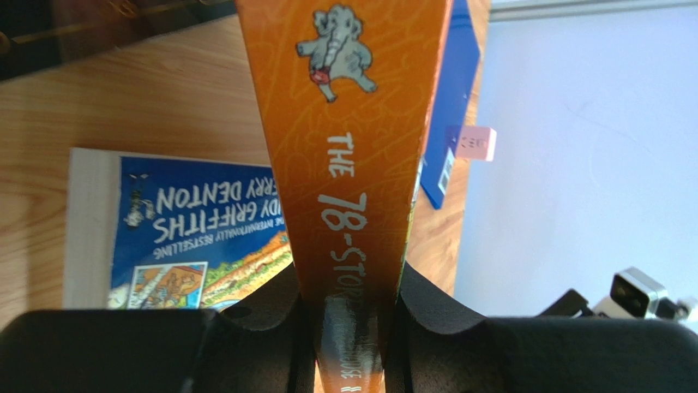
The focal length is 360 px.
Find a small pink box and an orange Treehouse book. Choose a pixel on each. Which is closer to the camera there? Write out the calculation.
Small pink box: at (478, 137), depth ≈ 62.8 cm
Orange Treehouse book: at (345, 55), depth ≈ 4.9 cm
Depths: 4.9 < 62.8
Closer: orange Treehouse book
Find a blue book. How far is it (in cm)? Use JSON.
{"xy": [178, 244], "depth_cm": 15.5}
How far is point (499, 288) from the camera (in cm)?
83.8
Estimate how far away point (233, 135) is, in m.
0.207
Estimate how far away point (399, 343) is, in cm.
7.8
